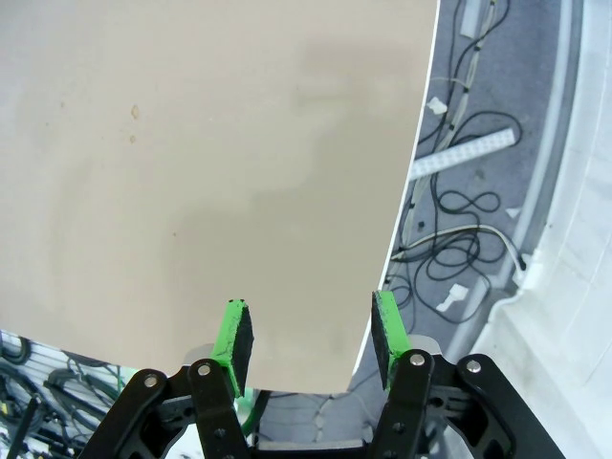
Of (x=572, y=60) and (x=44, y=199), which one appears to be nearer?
(x=44, y=199)

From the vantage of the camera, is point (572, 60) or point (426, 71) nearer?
point (426, 71)

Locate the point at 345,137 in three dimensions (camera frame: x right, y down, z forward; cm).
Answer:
(3.1, -7.8, 26.3)

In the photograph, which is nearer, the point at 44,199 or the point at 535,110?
the point at 44,199

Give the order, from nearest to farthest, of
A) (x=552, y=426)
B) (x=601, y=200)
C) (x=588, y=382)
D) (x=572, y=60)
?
1. (x=588, y=382)
2. (x=552, y=426)
3. (x=601, y=200)
4. (x=572, y=60)

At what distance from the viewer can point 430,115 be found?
3.571 feet

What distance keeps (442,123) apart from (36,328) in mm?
1228

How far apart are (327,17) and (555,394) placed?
1.225 metres

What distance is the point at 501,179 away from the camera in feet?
3.815

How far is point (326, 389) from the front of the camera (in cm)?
39.0

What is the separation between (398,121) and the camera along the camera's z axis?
0.851 ft

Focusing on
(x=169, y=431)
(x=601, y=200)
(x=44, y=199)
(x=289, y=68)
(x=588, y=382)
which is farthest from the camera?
(x=601, y=200)

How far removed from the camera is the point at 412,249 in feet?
4.073

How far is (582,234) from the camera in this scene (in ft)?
3.020

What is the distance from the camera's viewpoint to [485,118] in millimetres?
1088

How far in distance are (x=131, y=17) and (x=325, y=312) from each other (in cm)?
31.9

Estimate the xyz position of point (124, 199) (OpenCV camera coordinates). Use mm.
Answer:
(-159, -32, 273)

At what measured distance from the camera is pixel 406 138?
26.5 cm

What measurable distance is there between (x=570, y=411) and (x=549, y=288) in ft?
1.512

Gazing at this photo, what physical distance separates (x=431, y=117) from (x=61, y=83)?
1113 millimetres

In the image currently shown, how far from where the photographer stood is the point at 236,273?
1.020ft

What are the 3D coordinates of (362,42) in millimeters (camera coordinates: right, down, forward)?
(43, -146, 231)

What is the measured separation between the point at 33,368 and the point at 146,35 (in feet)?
2.392
